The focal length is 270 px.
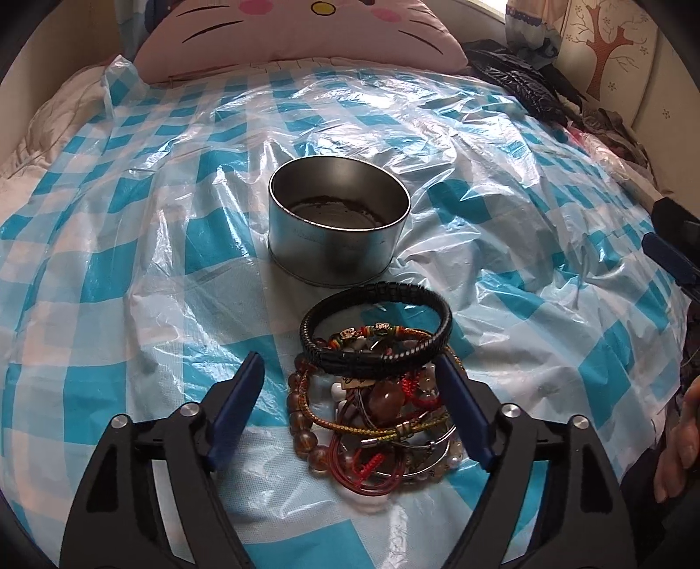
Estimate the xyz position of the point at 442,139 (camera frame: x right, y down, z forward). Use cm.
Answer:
(12.2, -18.6, 29.4)

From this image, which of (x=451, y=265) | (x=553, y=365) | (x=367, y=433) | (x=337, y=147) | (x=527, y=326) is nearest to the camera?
(x=367, y=433)

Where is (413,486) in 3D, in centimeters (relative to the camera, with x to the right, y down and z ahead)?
(3.1, 9.3, 9.7)

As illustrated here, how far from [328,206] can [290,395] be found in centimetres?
15.4

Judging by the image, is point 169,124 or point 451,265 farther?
point 169,124

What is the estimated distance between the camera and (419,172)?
0.838ft

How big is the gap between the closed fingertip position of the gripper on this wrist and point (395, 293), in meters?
0.06

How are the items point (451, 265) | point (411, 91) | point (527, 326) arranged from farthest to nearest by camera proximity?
point (411, 91) > point (451, 265) > point (527, 326)

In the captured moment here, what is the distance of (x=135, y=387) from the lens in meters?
0.11

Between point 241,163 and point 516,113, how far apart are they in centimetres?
74.4

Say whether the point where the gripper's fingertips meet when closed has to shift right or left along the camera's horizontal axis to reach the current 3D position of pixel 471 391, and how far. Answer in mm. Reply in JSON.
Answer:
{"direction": "right", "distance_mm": 43}

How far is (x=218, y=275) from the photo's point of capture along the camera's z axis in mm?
164

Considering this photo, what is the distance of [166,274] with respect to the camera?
156 mm

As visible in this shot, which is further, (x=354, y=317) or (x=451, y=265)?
(x=451, y=265)

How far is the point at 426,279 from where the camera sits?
19.1 centimetres

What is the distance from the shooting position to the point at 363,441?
10.1 cm

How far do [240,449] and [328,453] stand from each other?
3.8cm

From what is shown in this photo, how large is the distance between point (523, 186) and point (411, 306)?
238 millimetres

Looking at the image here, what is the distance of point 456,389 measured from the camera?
0.09 meters

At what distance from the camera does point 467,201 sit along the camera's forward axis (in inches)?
9.27

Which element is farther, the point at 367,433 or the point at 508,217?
the point at 508,217

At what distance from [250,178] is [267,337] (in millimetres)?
156

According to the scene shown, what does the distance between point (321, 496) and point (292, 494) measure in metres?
0.01

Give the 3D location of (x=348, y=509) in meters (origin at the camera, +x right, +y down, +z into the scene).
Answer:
(0.000, 0.089, 0.080)

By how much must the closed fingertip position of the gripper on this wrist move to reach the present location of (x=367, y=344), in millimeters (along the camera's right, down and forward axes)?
(11, -3, 9)

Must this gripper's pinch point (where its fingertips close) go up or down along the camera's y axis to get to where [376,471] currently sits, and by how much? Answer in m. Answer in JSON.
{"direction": "down", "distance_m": 0.049}

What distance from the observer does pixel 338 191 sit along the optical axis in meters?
0.22
